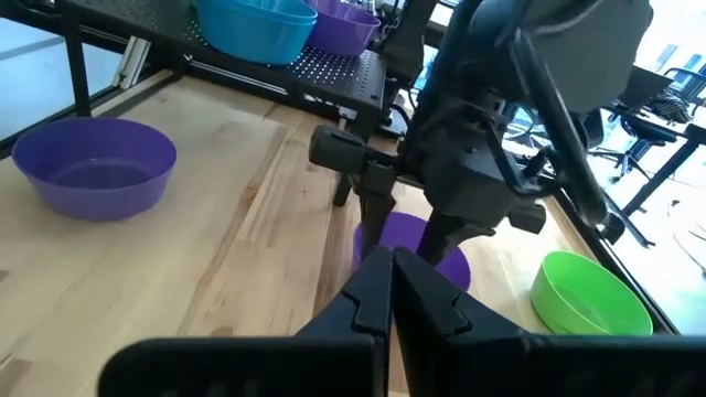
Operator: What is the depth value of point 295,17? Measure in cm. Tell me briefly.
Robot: The camera is 32.7 centimeters from point 295,17.
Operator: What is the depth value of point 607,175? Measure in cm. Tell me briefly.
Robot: The camera is 344.2 centimeters from point 607,175.
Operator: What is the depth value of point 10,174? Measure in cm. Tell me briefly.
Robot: The camera is 32.0 centimeters from point 10,174.
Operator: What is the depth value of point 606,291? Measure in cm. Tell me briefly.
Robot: The camera is 41.6 centimeters from point 606,291.
